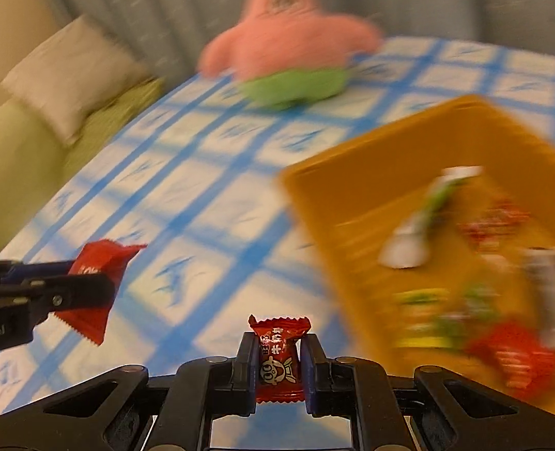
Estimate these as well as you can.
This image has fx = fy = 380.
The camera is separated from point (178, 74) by 1.27 metres.
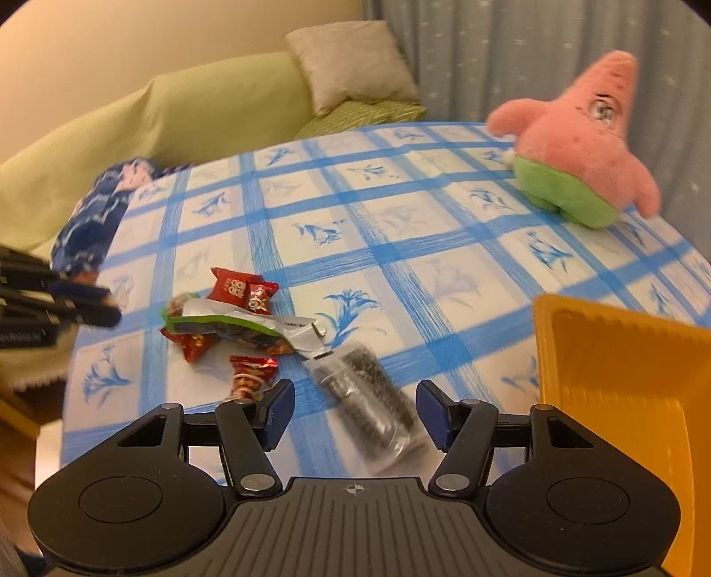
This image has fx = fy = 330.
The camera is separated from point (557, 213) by 0.36 metres.
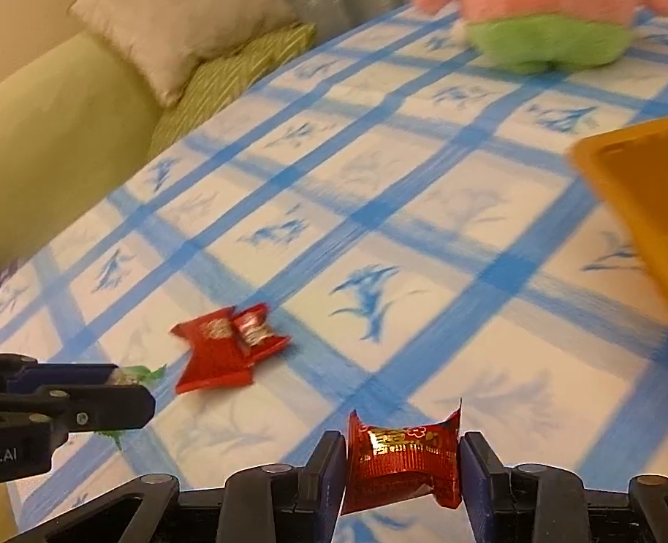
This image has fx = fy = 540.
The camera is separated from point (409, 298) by 0.32 metres.
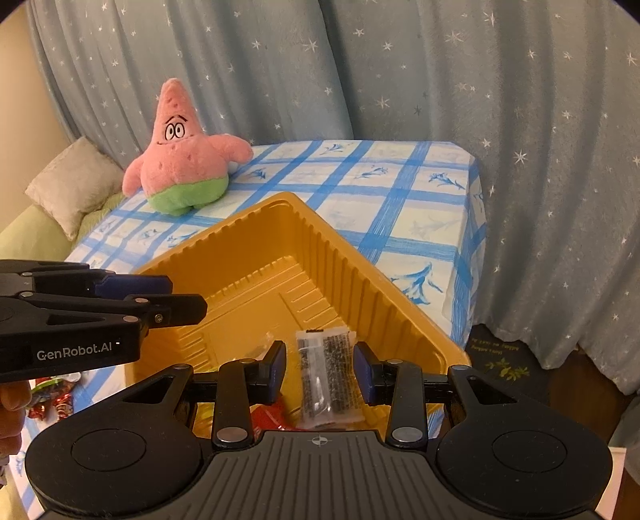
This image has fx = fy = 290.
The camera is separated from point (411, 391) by 0.08 metres.
